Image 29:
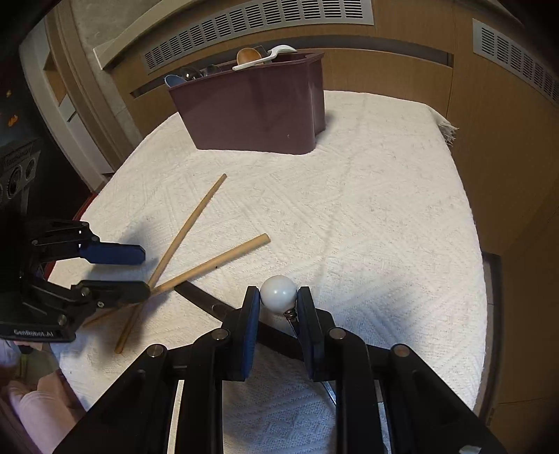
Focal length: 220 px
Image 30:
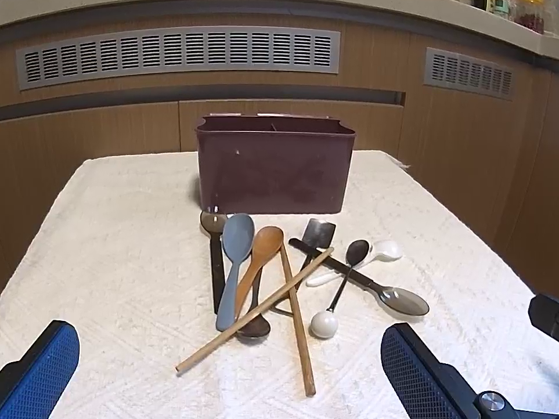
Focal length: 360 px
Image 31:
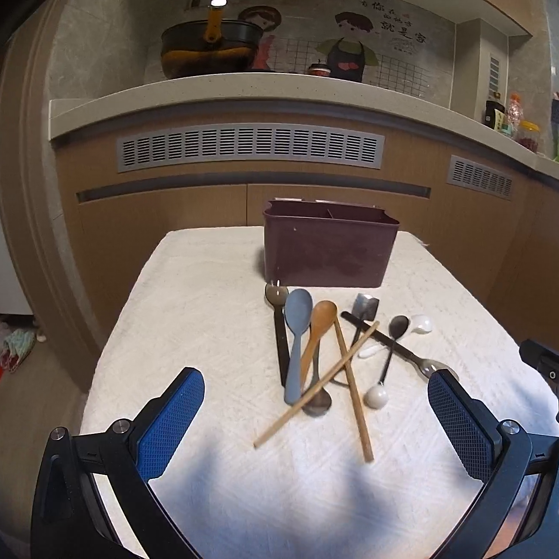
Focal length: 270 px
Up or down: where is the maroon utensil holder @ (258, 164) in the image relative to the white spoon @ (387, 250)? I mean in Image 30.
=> Up
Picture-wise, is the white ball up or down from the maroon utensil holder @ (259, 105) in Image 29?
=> Down
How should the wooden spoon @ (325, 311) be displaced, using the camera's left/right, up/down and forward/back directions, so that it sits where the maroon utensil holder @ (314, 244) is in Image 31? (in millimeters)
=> 12 millimeters to the left, 88 millimeters up, 19 millimeters forward
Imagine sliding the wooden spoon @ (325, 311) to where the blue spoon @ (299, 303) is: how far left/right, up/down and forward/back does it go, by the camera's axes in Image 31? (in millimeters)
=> 33 millimeters to the left, 10 millimeters up, 1 millimeter back
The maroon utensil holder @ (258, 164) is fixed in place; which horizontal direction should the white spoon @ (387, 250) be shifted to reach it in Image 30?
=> Left
